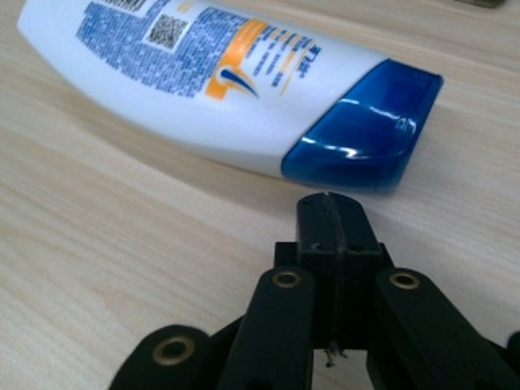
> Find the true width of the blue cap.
Around 1.1 in, I'd say.
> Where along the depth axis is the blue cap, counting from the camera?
Maybe 4.3 in.
